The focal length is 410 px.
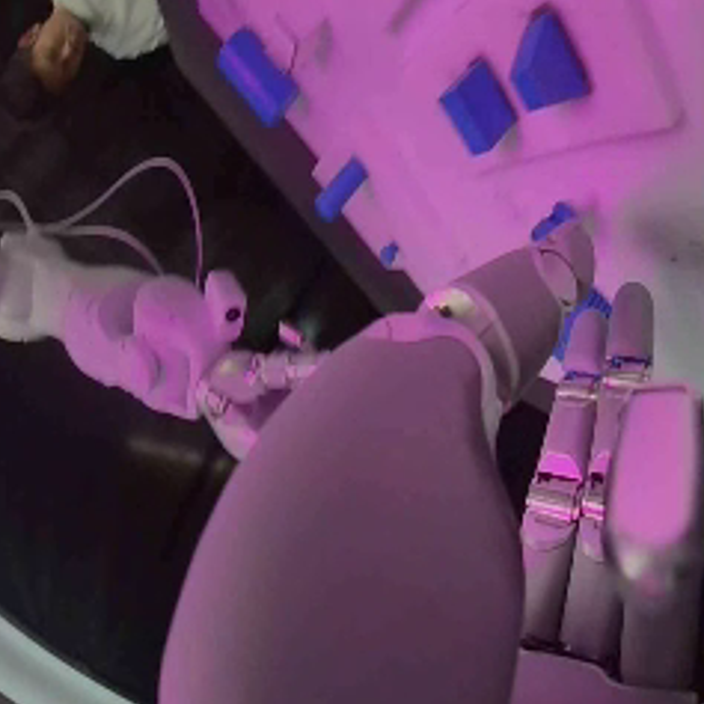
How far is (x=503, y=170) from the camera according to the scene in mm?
172

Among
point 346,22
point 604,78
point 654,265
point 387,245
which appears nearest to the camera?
point 604,78

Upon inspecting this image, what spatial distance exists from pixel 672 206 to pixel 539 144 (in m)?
0.050

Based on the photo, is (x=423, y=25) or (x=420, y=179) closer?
(x=423, y=25)

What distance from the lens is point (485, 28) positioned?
0.110 metres

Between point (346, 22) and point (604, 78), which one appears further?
point (346, 22)

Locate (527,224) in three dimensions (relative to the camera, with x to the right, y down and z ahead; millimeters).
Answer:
(84, -53, 186)

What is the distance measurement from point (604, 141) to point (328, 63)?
17.9 centimetres

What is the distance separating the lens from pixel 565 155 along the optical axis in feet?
0.432

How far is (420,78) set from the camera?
161mm

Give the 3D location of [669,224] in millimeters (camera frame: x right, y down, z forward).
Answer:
(102, -39, 105)

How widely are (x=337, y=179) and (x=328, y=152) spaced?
5.7 centimetres

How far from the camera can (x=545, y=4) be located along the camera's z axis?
87 millimetres

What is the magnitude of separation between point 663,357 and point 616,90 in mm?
119

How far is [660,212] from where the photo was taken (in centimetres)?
10.6

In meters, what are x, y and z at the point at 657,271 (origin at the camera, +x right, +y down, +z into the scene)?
(0.114, -0.029, 0.124)

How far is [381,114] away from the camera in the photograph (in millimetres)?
227

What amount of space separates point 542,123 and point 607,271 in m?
0.070

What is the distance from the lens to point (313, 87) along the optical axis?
0.906 feet

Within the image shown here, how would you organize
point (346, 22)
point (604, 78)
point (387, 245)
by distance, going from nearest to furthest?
point (604, 78) < point (346, 22) < point (387, 245)

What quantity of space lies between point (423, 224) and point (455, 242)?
2.4 centimetres

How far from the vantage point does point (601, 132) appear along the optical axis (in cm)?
9.8

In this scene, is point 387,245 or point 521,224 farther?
point 387,245
